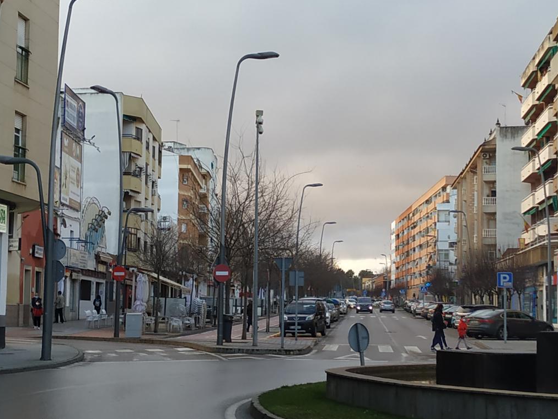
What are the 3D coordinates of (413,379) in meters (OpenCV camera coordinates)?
(2.58, 3.27, 16.98)

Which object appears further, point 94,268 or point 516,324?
point 94,268

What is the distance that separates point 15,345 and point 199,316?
21.6 m

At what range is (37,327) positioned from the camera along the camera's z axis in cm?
4368

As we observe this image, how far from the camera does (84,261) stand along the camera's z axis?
57314 millimetres

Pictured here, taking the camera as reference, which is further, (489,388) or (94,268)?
(94,268)

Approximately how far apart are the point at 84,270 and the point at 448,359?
46.3m

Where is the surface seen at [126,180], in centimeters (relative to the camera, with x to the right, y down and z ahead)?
(-1240, -238, 7186)

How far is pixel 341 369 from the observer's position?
15116 millimetres

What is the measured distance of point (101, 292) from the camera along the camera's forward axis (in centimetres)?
6553

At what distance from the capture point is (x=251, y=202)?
1708 inches

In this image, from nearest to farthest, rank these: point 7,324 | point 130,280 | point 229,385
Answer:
1. point 229,385
2. point 7,324
3. point 130,280

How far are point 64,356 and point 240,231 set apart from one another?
17939 mm

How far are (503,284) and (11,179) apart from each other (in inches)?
747

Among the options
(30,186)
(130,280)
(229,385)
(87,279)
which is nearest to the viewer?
(229,385)

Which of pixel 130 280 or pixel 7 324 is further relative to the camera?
pixel 130 280

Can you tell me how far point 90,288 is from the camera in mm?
61623

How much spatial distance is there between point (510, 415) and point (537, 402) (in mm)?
398

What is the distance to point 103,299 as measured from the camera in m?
65.5

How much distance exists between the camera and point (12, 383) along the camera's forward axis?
58.9ft

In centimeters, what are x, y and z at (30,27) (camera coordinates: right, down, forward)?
(-824, -604, 2935)

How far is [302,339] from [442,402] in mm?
27732

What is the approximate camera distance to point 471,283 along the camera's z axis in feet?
245
